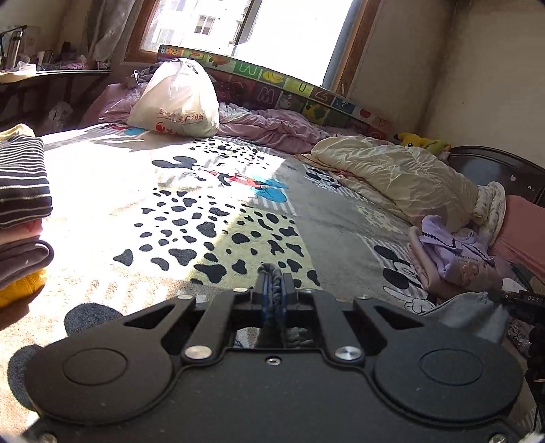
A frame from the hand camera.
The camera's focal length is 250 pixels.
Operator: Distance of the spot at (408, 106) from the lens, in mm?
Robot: Depth: 1640 mm.
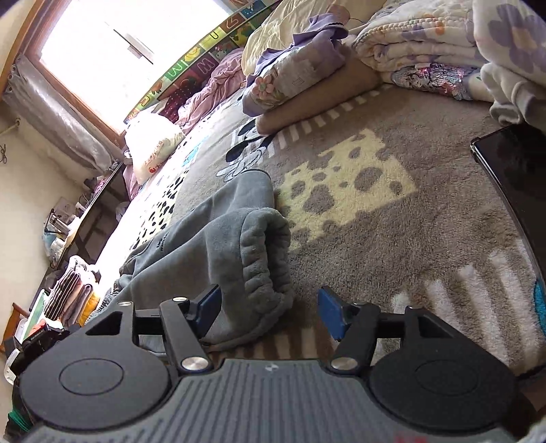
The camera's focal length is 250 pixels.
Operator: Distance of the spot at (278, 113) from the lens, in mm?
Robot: Depth: 402 mm.
